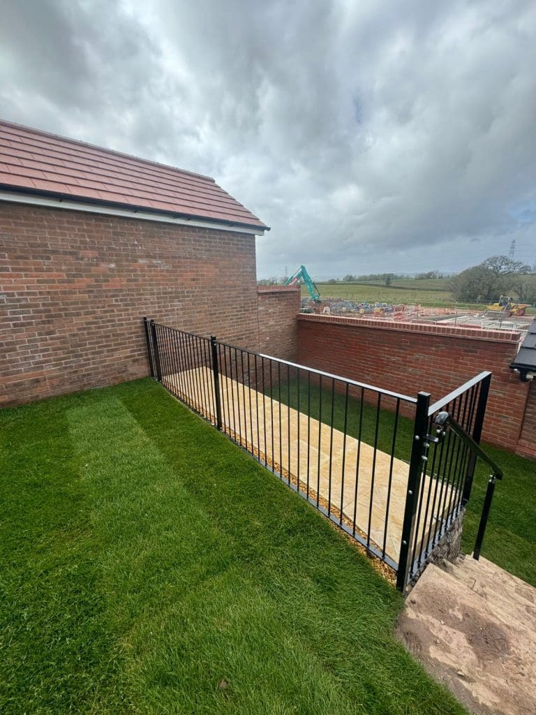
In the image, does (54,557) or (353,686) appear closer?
(353,686)

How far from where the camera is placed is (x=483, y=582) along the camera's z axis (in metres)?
2.25

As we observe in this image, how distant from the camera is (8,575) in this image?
174cm

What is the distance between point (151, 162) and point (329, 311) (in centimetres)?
1296

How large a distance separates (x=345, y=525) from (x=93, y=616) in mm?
1678

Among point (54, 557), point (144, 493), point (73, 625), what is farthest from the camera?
point (144, 493)

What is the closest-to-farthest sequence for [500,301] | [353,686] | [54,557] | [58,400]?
[353,686] → [54,557] → [58,400] → [500,301]

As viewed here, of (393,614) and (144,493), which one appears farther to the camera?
(144,493)

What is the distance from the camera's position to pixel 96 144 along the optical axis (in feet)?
18.0

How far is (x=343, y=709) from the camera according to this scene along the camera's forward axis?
1.19m

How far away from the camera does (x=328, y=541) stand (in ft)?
6.62

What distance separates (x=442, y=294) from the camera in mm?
26375

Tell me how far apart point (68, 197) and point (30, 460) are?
11.8 feet

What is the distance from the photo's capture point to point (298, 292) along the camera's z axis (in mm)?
7777

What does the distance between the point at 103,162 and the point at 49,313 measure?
3.20 m

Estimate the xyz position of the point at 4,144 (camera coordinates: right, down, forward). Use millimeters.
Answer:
(-3992, -3220, 4191)

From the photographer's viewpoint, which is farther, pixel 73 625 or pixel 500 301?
pixel 500 301

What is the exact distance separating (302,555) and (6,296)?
4824 millimetres

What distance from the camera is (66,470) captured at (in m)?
2.77

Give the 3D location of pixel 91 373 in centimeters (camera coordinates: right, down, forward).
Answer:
(-300, 27, 471)

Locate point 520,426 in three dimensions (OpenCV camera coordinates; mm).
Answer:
(4098, 1114, 4480)

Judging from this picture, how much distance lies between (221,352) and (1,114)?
18.1 ft

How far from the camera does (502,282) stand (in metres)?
22.9
